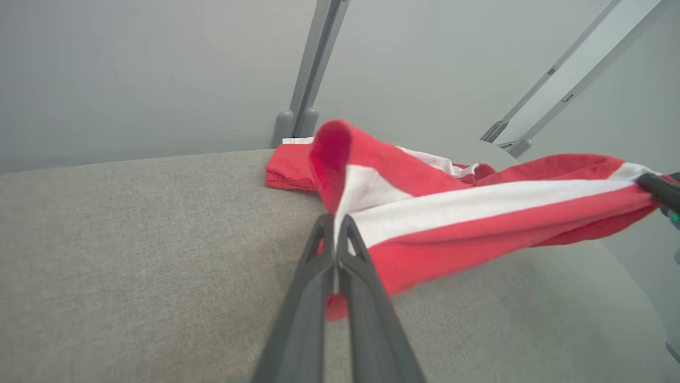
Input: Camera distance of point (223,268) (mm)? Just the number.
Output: 192
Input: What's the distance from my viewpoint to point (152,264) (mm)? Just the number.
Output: 176
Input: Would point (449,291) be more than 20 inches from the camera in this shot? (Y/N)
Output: N
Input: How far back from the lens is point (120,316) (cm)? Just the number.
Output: 15.0
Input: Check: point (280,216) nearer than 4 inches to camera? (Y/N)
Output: N
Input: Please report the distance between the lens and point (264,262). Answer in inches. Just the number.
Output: 8.2
